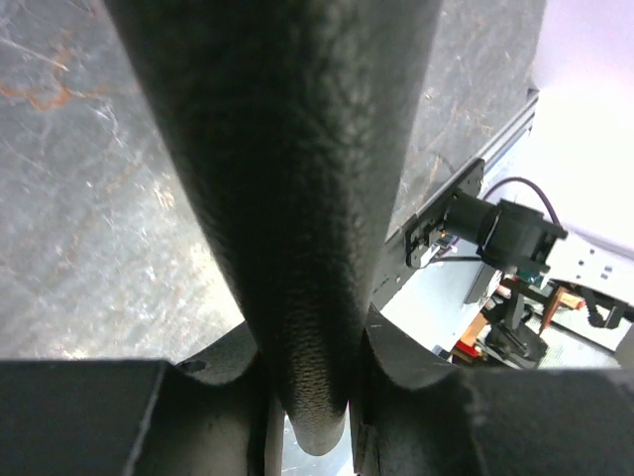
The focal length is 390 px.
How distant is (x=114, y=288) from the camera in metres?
0.242

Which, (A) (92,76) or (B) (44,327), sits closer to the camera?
(A) (92,76)

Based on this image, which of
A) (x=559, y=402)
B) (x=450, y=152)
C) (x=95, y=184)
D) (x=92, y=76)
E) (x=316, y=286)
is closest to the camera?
(x=559, y=402)

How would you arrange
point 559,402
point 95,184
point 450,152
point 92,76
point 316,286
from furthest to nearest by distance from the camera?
point 450,152 > point 95,184 > point 92,76 > point 316,286 > point 559,402

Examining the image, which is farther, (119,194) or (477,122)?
(477,122)

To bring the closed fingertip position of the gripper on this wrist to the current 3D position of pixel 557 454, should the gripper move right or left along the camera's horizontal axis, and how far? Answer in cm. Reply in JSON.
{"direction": "right", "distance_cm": 2.0}

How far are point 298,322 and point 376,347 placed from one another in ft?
0.081

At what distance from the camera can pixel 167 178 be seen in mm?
238

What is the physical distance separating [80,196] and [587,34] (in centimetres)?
70.5

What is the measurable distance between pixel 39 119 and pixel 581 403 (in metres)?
0.224

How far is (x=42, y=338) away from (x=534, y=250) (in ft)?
1.631

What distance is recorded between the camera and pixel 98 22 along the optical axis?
0.590ft

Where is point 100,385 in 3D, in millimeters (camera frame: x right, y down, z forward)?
(-19, 12, 33)

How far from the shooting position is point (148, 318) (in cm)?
27.1

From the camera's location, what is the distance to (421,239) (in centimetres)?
54.0

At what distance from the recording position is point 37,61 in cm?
17.0

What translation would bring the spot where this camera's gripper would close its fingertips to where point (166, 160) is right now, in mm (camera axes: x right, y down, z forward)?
(-92, -66, 84)

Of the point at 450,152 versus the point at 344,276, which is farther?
the point at 450,152

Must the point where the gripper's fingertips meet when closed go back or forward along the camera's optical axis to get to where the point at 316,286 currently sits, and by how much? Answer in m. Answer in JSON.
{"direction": "back", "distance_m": 0.089}

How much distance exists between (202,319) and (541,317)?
3729mm

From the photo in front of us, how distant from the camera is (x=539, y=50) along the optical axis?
2.079ft

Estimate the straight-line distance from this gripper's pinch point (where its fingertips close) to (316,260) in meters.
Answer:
0.095

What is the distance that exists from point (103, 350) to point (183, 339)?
0.202ft

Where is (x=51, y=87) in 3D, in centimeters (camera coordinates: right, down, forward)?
(-12.5, -7.0, 17.7)

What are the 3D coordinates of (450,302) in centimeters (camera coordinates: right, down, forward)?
(26.7, 13.3, 81.2)

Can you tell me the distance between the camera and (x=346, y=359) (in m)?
0.083

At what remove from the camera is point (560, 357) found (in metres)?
4.009
